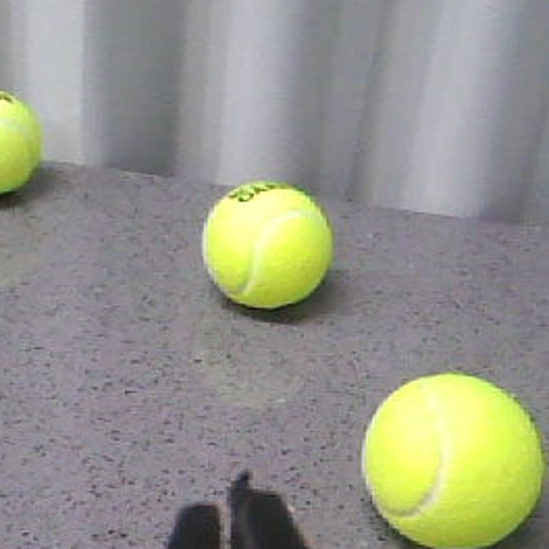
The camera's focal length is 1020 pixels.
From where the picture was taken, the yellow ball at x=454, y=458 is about 14.5 inches away.
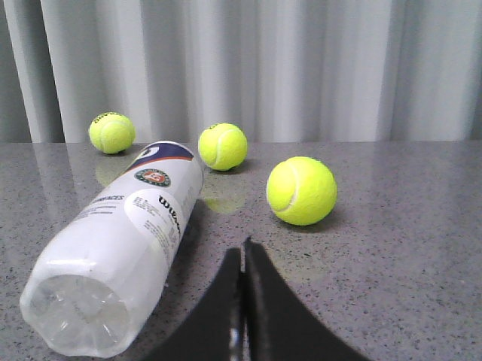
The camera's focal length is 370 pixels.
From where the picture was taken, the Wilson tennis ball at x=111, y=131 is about 22.5 inches away.
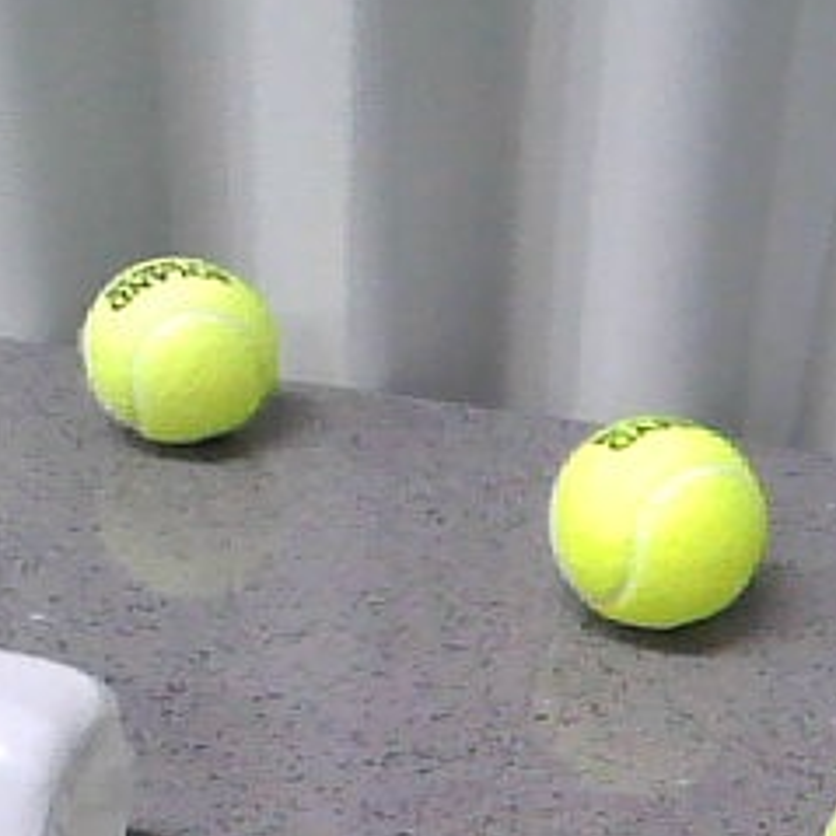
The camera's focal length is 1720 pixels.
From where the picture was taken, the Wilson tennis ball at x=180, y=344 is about 23.6 inches away.
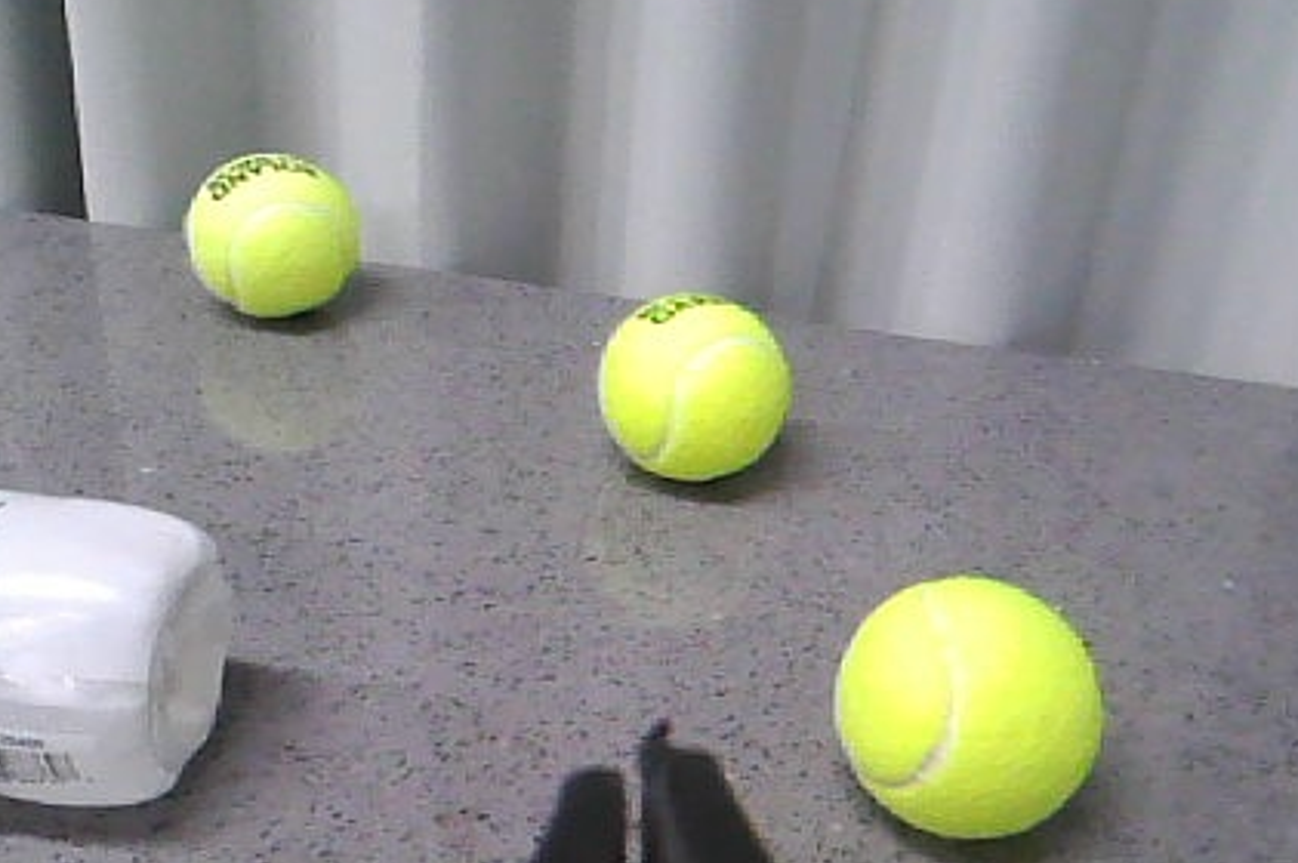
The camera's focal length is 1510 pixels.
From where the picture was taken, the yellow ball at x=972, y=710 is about 14.5 inches away.
